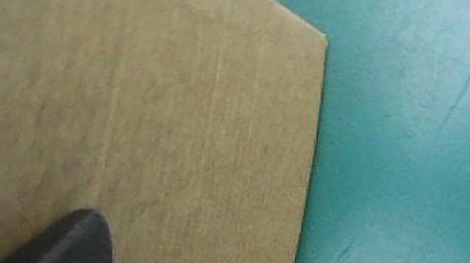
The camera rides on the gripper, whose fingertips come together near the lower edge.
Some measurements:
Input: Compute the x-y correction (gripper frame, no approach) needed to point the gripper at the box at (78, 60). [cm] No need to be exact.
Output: 4 cm left and 4 cm up
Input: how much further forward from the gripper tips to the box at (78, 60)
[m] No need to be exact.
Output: 0.01 m
